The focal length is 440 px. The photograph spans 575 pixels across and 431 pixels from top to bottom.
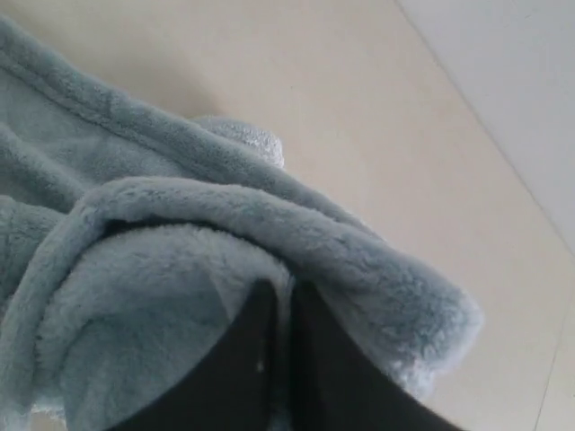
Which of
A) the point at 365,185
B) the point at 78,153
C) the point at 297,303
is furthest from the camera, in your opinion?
the point at 365,185

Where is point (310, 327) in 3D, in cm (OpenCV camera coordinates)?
(0.5, 2.7, 9.2)

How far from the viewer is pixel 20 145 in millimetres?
232

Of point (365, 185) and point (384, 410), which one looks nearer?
point (384, 410)

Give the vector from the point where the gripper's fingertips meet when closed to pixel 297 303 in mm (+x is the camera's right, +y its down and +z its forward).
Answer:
(3, -7, -17)

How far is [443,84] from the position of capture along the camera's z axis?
48.2 centimetres

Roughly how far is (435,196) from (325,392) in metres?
0.406

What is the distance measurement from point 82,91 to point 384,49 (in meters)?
0.289

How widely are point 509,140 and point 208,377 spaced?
1.713 feet

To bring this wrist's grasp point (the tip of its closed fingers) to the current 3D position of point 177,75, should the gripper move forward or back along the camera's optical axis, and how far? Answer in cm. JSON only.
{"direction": "forward", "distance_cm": 18.1}

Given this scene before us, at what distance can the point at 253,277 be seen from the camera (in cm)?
11.9

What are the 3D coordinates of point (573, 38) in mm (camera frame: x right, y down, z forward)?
(239, -133, 371)

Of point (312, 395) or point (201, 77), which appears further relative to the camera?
point (201, 77)

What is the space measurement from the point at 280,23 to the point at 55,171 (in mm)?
214

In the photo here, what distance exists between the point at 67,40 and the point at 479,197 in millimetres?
423

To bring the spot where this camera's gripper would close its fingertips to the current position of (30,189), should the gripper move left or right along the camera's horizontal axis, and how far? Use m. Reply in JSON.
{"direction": "left", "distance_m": 0.131}

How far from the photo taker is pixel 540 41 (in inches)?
15.44

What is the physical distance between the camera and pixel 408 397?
69 millimetres

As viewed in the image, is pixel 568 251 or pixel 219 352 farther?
pixel 568 251

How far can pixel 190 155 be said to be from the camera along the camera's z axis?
0.835 ft

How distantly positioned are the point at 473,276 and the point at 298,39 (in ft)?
0.987

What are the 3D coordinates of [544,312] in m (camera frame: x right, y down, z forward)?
(0.315, 0.140, 0.546)

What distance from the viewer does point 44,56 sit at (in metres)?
0.246

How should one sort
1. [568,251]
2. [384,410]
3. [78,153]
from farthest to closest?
[568,251] > [78,153] > [384,410]

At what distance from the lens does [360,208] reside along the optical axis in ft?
1.256

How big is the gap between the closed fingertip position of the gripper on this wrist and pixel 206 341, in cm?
2.8

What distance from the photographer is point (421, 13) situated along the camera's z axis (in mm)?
443
